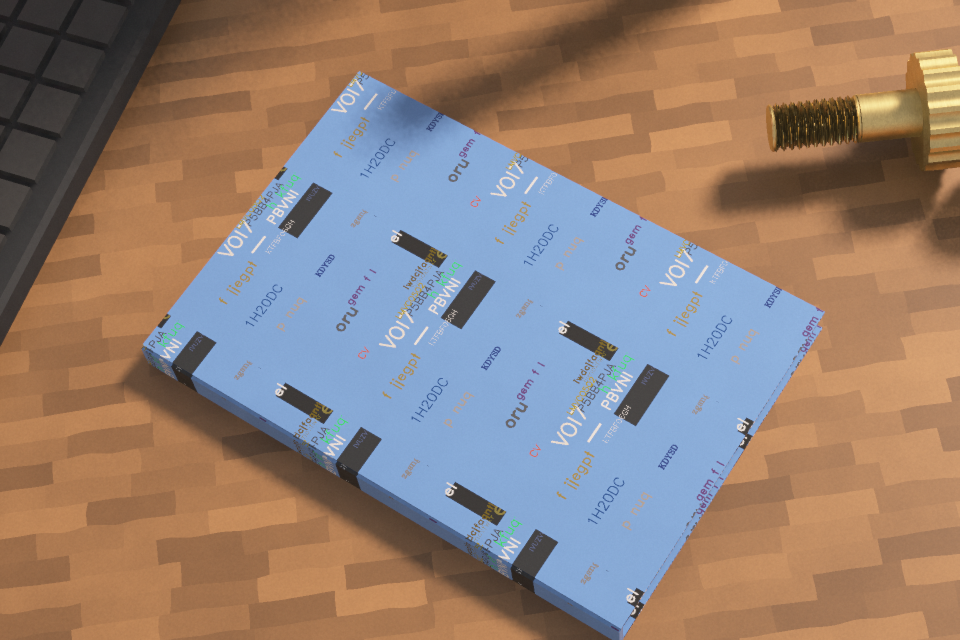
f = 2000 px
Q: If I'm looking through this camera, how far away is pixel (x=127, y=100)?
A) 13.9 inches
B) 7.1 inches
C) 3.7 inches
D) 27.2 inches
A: D
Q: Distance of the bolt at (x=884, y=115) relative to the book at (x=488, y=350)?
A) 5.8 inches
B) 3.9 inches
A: A
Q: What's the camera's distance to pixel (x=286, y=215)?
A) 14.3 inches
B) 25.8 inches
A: B
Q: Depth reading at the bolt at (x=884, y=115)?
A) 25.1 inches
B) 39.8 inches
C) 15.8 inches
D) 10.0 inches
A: A
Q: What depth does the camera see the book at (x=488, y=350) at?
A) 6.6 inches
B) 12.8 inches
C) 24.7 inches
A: C
